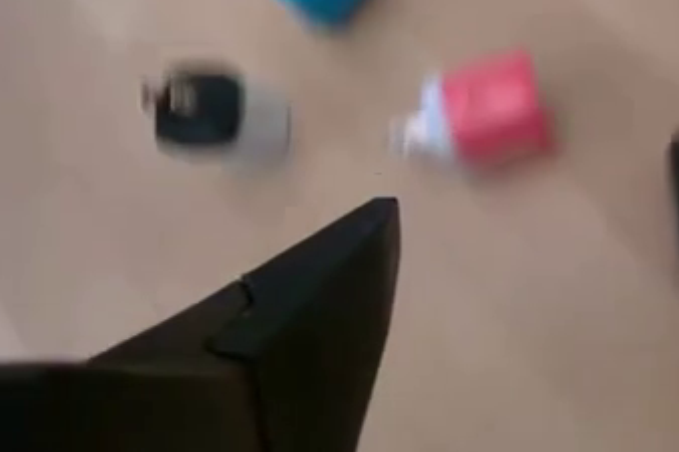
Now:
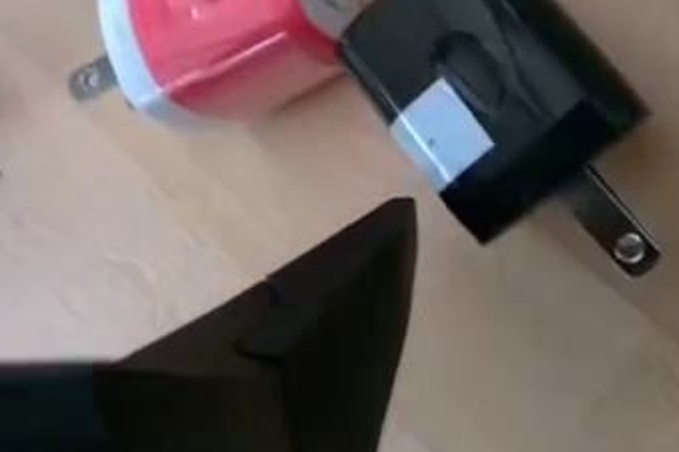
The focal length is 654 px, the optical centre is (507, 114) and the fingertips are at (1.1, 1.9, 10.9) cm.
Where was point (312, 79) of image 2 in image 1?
[521, 153]
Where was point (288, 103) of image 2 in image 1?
[504, 164]
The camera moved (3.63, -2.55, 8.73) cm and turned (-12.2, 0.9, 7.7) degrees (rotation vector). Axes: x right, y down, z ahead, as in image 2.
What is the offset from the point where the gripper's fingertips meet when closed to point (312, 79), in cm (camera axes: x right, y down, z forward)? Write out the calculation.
In image 1: (521, 153)
Lens distortion: small
Without the rotation = (521, 153) rotated by (12.2, -0.9, -7.7) degrees = (507, 12)
Parallax in x = 507 − 312 = 195 px
Pixels from centre = 507 − 507 = 0 px
Depth = (focal length × move right − pixels from centre × move ahead) / parallax = (654 × 3.63 − 0 × 8.73) / 195 = (2374.02 − 0) / 195 = 2374.02 / 195 = 12.2 cm
Right of the camera = (x − centre x) × depth / focal length = (312 − 507) × 12.2 / 654 = -3.6 cm
Down from the camera = (y − centre y) × depth / focal length = (79 − 114) × 12.2 / 654 = -0.7 cm
From the fingertips = (right, down, depth) − fingertips = (-3.6, -0.7, 12.2) − (1.1, 1.9, 10.9) = (-4.7, -2.6, 1.3) cm
Between the fingers? no
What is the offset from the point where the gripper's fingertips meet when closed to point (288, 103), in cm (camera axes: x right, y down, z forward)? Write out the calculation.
In image 1: (504, 164)
Lens distortion: small
Without the rotation = (504, 164) rotated by (12.2, -0.9, -7.7) degrees = (491, 25)
Parallax in x = 491 − 288 = 203 px
Pixels from centre = 491 − 507 = -16 px
Depth = (focal length × move right − pixels from centre × move ahead) / parallax = (654 × 3.63 − (-16) × 8.73) / 203 = (2374.02 − (-139.68)) / 203 = 2513.7 / 203 = 12.4 cm
Right of the camera = (x − centre x) × depth / focal length = (288 − 507) × 12.4 / 654 = -4.2 cm
Down from the camera = (y − centre y) × depth / focal length = (103 − 114) × 12.4 / 654 = -0.2 cm
From the fingertips = (right, down, depth) − fingertips = (-4.2, -0.2, 12.4) − (1.1, 1.9, 10.9) = (-5.3, -2.1, 1.5) cm
Between the fingers? no
